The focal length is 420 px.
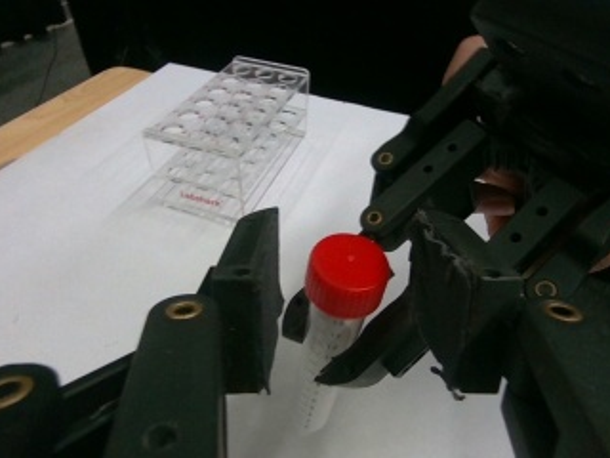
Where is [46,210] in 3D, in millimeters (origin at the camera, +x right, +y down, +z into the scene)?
(-218, -15, 350)

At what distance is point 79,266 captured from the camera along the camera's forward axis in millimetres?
308

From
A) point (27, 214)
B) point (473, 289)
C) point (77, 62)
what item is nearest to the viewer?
point (473, 289)

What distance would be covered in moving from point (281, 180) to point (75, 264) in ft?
0.611

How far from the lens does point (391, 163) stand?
0.496ft

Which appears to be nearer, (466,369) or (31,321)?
(466,369)

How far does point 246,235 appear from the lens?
93mm

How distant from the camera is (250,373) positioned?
8.3 centimetres

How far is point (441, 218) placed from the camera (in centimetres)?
8.9

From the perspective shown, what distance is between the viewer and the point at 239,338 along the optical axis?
80mm

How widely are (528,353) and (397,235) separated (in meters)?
0.090

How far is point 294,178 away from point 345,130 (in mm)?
105

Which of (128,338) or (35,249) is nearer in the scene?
(128,338)

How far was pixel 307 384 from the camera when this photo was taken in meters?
0.144

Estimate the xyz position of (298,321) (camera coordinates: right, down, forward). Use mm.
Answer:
(-2, 31, 137)

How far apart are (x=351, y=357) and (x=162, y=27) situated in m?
1.414

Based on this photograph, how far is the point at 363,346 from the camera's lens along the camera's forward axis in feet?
0.413
